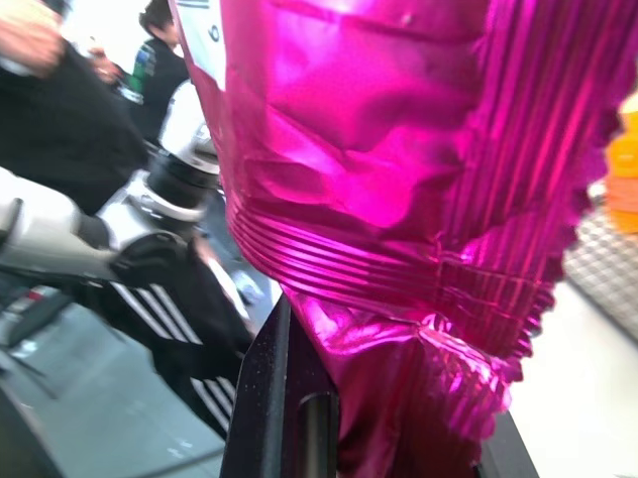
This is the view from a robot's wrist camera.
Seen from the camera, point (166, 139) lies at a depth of 0.32m.
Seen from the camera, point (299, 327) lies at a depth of 0.07m.
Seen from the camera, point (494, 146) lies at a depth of 0.06m.
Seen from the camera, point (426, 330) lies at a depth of 0.06m.
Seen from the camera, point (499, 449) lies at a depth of 0.06m.
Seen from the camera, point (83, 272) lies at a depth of 0.33m.
